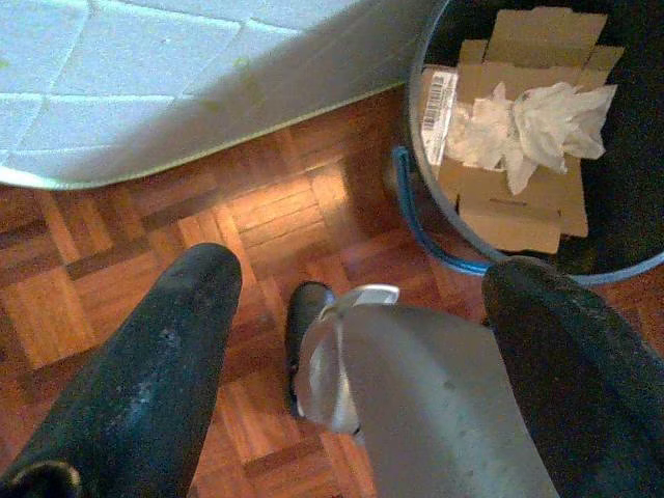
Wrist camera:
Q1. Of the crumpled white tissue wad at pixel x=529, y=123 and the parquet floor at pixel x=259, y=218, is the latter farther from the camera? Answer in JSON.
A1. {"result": true}

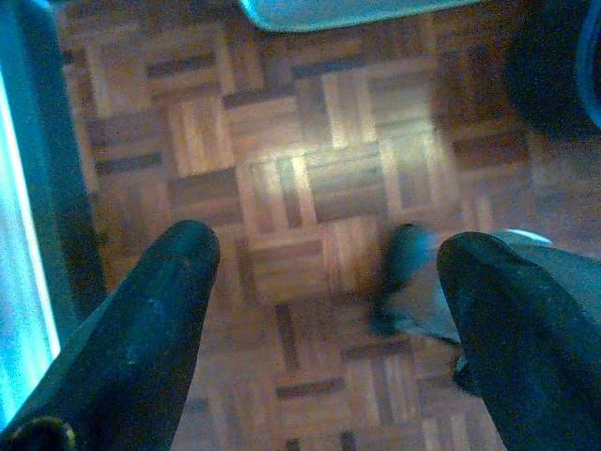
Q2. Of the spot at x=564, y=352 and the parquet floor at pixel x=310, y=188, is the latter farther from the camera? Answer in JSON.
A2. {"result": true}

